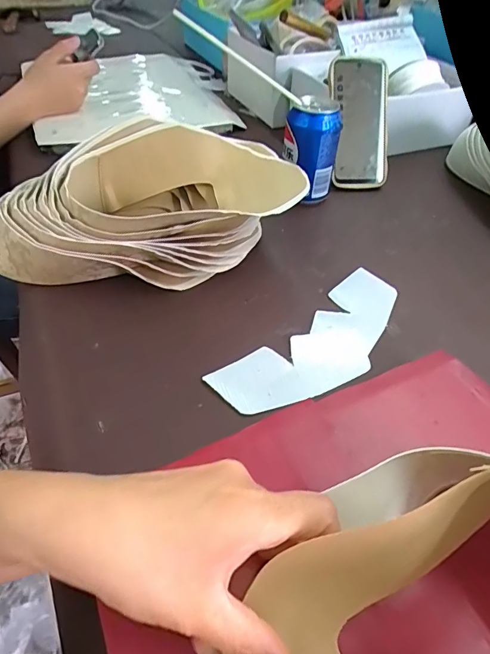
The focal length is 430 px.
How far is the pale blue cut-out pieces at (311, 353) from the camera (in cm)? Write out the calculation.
Edge pixels: (232, 407), (397, 292)
Physical span across the line of sight ≈ 18.2 cm
Span in the image = √((397 − 232)² + (407 − 292)²) = 201 px
Distance = focal length × physical span / span in the image = 430 × 18.2 / 201 = 38.9 cm
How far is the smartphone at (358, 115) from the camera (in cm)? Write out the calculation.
Edge pixels: (358, 57), (357, 190)
Physical span across the line of sight ≈ 18.1 cm
Span in the image = √((358 − 357)² + (190 − 57)²) = 133 px
Distance = focal length × physical span / span in the image = 430 × 18.1 / 133 = 58.5 cm
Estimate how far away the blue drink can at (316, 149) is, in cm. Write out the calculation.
Edge pixels: (326, 99), (305, 202)
Physical span across the line of sight ≈ 13.2 cm
Span in the image = √((326 − 305)² + (202 − 99)²) = 105 px
Distance = focal length × physical span / span in the image = 430 × 13.2 / 105 = 54.1 cm
